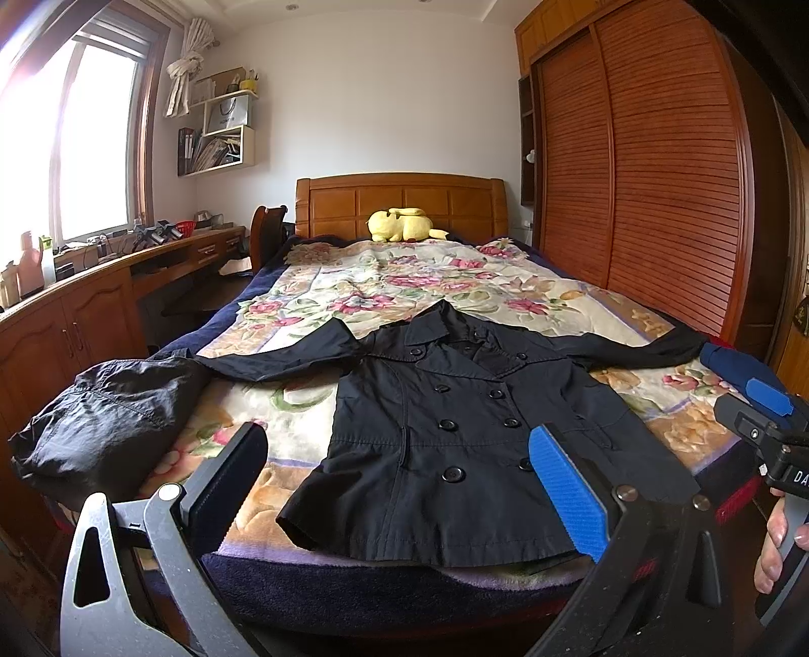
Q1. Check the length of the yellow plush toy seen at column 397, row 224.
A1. 380 mm

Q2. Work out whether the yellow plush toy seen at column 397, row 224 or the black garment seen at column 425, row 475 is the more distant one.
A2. the yellow plush toy

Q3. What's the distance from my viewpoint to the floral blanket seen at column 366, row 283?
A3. 1163 mm

